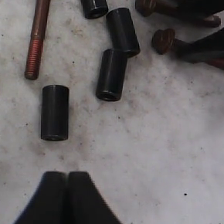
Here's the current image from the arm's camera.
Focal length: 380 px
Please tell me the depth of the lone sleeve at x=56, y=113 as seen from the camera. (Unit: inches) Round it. 9 in
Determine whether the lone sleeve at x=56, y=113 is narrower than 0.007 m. no
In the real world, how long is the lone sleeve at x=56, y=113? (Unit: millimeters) 35 mm
